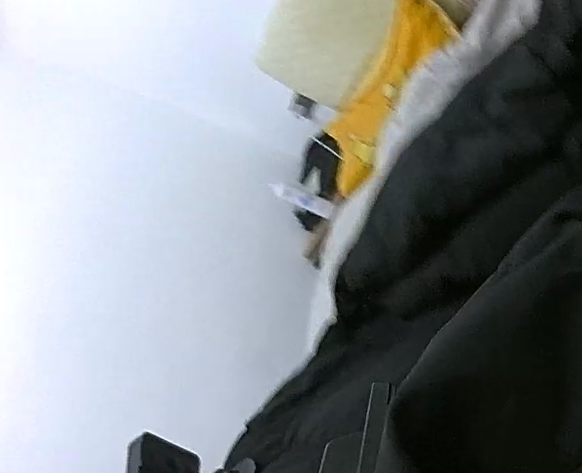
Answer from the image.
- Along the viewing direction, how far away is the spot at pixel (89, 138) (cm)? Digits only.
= 185.0
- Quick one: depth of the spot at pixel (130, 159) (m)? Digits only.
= 1.865
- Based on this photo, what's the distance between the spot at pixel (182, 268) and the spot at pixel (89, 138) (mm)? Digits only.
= 700
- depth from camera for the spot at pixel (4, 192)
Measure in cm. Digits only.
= 164.0
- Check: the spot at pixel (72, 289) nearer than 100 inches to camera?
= Yes.
